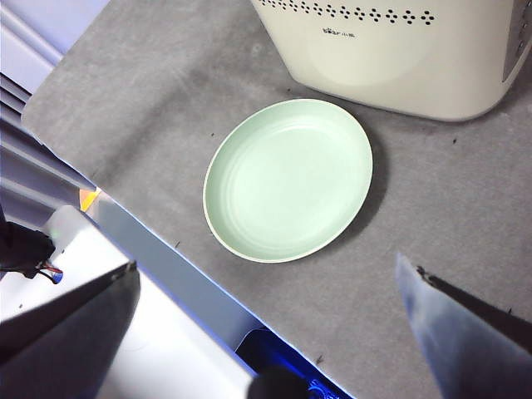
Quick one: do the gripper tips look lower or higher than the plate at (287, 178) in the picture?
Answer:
lower
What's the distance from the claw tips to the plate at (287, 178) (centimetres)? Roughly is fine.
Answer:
30
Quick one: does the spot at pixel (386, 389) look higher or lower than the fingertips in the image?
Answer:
lower
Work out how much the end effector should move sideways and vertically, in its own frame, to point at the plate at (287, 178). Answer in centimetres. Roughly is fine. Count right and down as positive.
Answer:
(2, 6)
